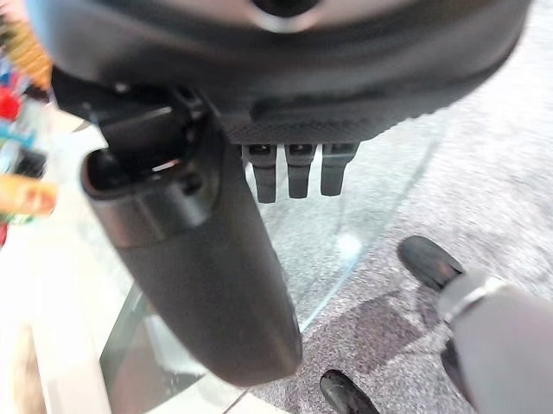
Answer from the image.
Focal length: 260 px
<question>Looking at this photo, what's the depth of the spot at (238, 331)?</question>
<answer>8.6 centimeters, roughly.</answer>
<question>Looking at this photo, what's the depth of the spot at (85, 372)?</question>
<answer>36.2 centimeters, roughly.</answer>
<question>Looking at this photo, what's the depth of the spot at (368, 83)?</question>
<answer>5.1 centimeters, roughly.</answer>
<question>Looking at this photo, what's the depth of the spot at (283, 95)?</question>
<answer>5.6 centimeters, roughly.</answer>
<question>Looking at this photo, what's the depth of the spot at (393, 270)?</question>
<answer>56.3 centimeters, roughly.</answer>
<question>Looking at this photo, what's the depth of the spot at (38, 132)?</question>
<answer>62.7 centimeters, roughly.</answer>
